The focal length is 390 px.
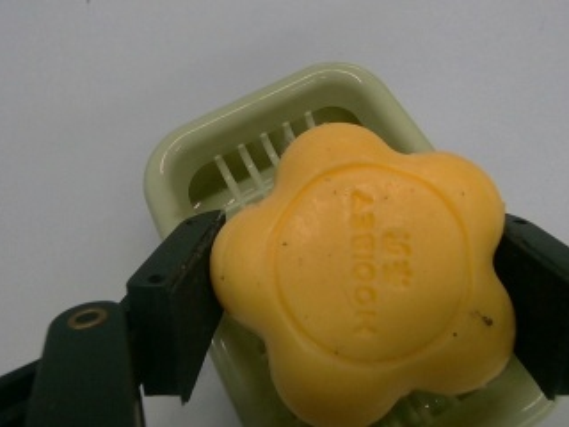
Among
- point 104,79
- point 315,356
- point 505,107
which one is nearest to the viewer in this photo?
point 315,356

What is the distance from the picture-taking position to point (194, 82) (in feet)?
0.564

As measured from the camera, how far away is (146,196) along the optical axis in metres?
0.121

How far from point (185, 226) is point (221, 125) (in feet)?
0.161

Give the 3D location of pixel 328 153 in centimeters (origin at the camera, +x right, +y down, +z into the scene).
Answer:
(0.8, -1.1, 7.1)

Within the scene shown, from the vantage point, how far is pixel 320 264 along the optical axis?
0.207ft

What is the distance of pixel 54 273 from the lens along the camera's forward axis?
0.488 ft

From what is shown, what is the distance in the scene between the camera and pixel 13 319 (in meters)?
0.145

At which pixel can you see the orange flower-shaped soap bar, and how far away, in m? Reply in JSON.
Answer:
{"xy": [363, 274], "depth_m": 0.062}

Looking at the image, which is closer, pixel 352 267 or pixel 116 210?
pixel 352 267

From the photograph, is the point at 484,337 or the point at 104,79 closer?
the point at 484,337

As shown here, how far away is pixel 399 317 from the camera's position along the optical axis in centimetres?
6.0

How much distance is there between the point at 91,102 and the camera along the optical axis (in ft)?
0.568

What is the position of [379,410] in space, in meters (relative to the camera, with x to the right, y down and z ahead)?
(0.016, 0.032, 0.062)

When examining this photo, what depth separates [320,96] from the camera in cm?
13.3

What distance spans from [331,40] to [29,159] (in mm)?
139

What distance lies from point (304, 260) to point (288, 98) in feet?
0.266

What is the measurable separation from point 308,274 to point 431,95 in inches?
5.03
